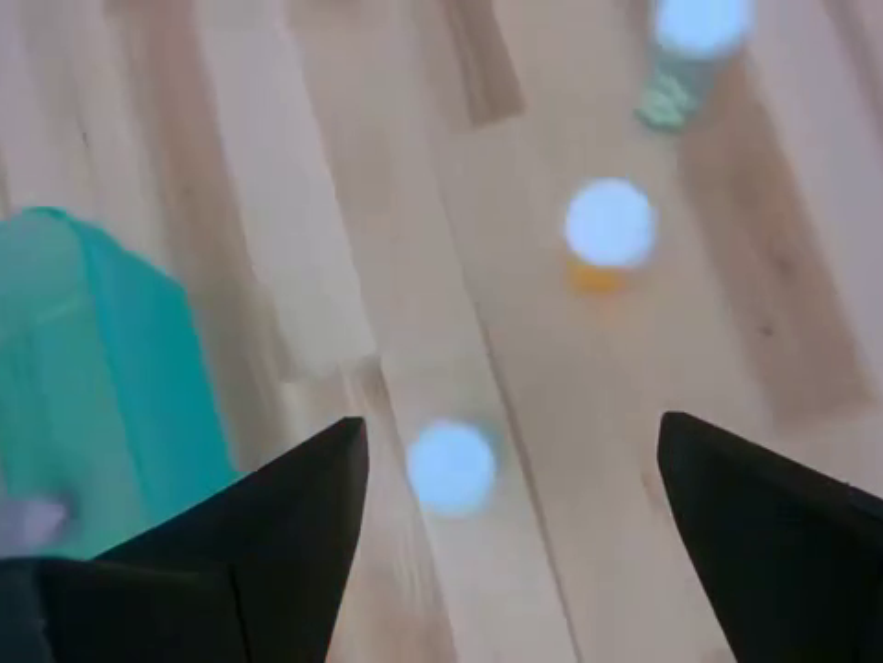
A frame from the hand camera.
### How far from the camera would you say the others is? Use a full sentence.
Looking through the camera, the others are about 178 mm away.

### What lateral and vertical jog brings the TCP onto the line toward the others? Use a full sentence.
Aligning the claw with the others in the gripper's own frame takes 36 mm to the right and 27 mm up.

